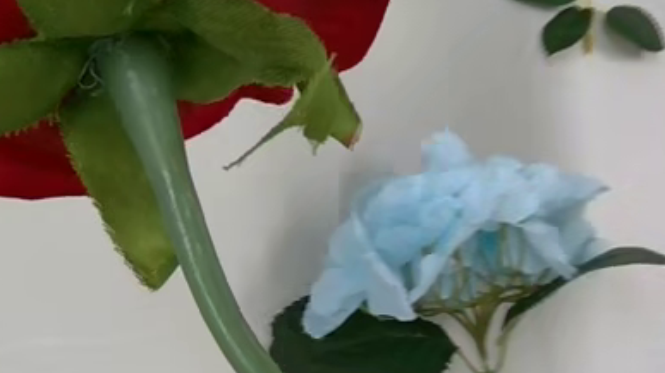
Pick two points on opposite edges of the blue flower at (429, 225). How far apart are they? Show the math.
Physical size ≈ 13.5 cm
Opposite edges: (330, 243), (597, 195)
Apparent size = √((597 − 330)² + (243 − 195)²) = 271 px
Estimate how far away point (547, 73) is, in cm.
42.4
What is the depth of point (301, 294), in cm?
36.5
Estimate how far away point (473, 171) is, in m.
0.323
